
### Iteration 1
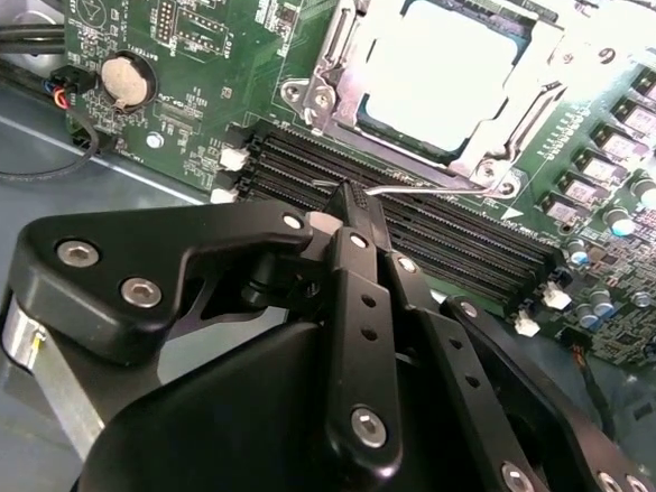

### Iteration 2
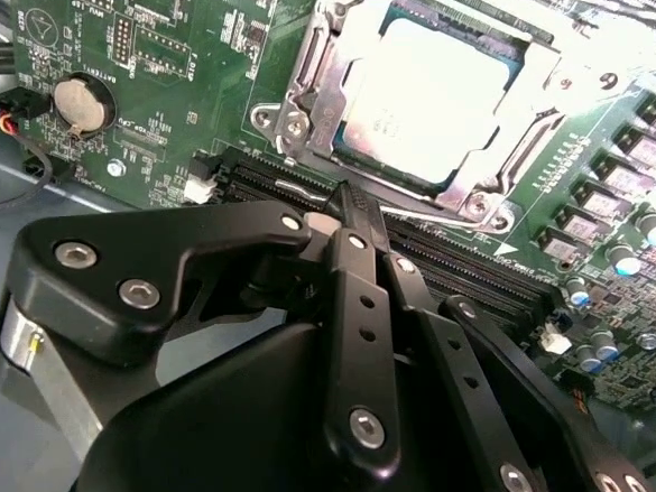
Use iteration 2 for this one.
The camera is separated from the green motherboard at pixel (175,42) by 5.9 inches.
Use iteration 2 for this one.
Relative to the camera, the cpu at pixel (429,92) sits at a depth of 5.4 inches.
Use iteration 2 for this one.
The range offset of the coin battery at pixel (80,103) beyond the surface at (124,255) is 3.3 inches.
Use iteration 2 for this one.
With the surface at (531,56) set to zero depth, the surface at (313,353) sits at -1.7 inches.
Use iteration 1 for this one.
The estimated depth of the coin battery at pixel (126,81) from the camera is 7.1 inches.
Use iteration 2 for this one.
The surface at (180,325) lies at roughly 3.8 inches from the camera.
